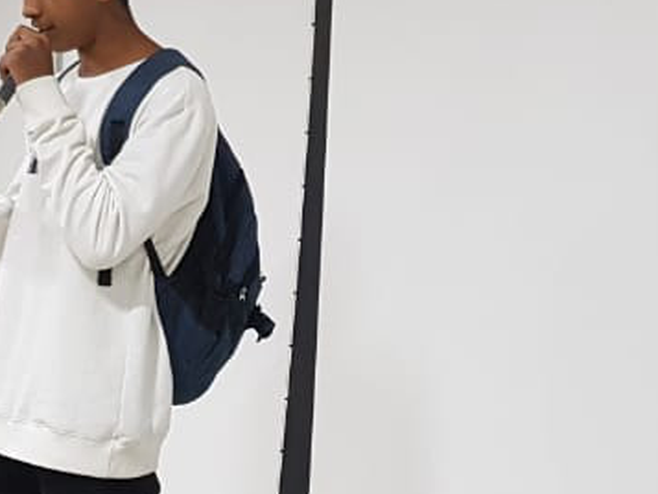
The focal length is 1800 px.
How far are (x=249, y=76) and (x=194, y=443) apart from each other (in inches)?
34.0

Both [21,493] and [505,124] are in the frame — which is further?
[505,124]

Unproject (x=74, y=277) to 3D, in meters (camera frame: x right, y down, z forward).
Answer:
(-0.38, 0.05, 2.70)

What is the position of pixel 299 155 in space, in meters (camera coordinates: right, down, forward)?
(-0.06, -0.20, 3.93)

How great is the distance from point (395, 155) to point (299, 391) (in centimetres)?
58

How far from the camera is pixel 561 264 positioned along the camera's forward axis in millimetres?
3209

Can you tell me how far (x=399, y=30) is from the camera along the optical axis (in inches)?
143

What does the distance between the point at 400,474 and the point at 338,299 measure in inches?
16.6

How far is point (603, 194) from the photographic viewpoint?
3.13 m

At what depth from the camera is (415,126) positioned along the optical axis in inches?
141

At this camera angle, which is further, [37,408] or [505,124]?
[505,124]

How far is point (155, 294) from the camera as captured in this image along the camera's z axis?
9.01ft

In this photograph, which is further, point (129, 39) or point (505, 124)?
point (505, 124)

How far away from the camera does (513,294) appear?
3311 mm

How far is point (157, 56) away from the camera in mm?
2747

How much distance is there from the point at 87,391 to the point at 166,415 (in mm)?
152

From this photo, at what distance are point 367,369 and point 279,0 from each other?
34.4 inches

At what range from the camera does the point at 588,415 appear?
10.3 ft

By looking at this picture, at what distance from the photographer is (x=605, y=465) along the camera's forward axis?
3.09m

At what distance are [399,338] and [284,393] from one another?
1.42ft

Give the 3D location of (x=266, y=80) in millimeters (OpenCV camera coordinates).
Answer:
(-139, -370, 4032)
